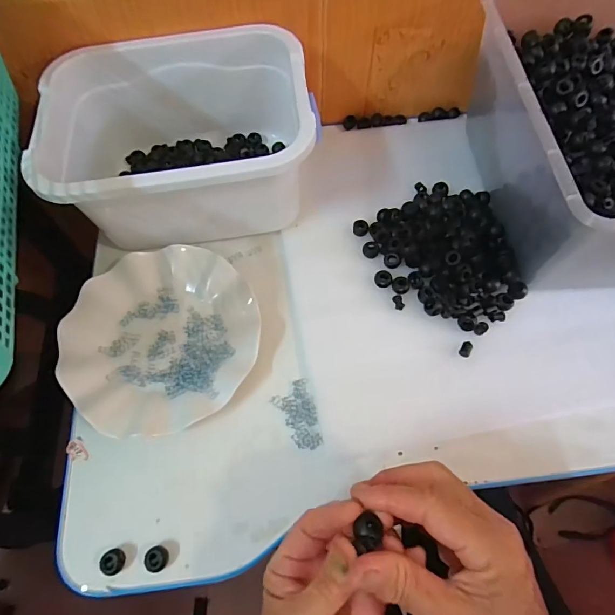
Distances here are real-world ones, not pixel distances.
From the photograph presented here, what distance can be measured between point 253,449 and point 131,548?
12.0 centimetres

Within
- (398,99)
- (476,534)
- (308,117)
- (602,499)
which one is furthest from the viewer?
(602,499)

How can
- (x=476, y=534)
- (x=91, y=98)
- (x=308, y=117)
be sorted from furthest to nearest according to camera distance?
(x=91, y=98)
(x=308, y=117)
(x=476, y=534)

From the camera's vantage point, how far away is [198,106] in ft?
1.571

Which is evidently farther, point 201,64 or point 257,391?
point 201,64

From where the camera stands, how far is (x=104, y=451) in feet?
1.208

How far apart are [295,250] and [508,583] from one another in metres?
0.331

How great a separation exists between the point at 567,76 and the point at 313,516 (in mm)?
461

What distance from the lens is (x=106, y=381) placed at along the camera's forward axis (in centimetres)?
38.4

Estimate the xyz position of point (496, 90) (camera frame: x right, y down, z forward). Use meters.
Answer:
(0.186, -0.214, 0.410)

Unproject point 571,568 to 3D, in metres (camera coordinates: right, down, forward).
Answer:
(0.551, 0.546, 0.870)

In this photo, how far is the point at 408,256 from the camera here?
0.425 meters

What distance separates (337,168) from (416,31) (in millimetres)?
163

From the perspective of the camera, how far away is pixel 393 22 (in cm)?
43.8

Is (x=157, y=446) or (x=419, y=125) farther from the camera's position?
(x=419, y=125)

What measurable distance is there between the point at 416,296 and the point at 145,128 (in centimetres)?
36.5

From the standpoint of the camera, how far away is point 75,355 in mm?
388

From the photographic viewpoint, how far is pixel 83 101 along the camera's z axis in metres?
0.425

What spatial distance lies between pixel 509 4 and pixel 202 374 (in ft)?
1.562

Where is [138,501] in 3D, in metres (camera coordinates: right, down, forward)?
(-0.141, 0.163, 0.349)

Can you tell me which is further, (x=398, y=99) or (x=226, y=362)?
(x=398, y=99)

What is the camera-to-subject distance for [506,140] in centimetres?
40.1

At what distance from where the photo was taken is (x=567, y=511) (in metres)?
0.903
